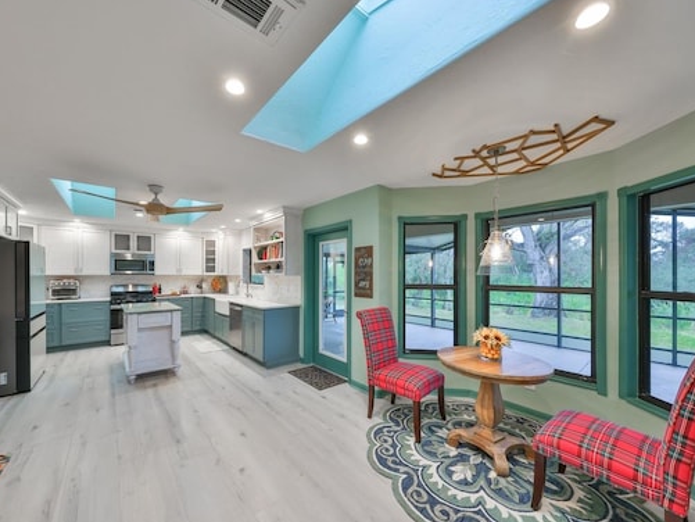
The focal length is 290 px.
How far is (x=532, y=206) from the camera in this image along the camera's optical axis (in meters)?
3.22

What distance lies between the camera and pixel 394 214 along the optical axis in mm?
3750

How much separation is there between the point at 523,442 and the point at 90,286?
24.2ft

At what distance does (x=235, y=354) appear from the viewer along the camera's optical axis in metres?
4.93

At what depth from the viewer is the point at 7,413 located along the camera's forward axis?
2.62 meters

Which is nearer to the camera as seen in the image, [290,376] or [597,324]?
[597,324]

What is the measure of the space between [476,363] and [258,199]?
3.30m

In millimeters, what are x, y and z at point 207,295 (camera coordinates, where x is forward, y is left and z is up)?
(6501, 3297, -818)

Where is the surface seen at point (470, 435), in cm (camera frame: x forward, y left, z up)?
(246, -98, -144)

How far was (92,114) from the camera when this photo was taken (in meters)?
1.87

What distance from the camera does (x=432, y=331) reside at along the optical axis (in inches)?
191

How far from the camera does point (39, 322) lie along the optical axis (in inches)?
141

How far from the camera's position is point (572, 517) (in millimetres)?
1831

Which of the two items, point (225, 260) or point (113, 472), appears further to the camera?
point (225, 260)

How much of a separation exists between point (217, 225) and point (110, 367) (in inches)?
128

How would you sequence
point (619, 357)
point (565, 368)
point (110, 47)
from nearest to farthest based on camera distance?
point (110, 47) → point (619, 357) → point (565, 368)

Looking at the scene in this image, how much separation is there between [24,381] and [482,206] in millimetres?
5747

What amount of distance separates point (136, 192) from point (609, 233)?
510 cm

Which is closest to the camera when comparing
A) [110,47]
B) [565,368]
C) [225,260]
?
[110,47]

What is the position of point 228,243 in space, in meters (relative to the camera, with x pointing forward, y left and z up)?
(6.83, 2.92, 0.38)

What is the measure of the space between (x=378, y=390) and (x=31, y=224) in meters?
6.58

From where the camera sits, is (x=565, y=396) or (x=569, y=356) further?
(x=569, y=356)

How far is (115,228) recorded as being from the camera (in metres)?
5.61
